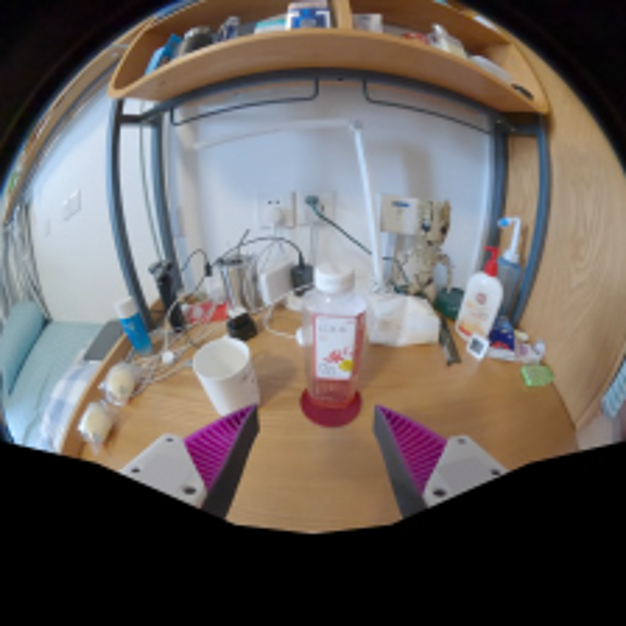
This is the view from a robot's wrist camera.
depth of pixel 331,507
The camera is 200mm from pixel 331,507.

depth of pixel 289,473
The camera is 238mm from pixel 289,473.

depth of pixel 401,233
The camera is 494mm from pixel 401,233.

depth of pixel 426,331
The camera is 399mm from pixel 426,331.

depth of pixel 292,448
The camera is 268mm from pixel 292,448.

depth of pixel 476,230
The camera is 512mm from pixel 476,230.

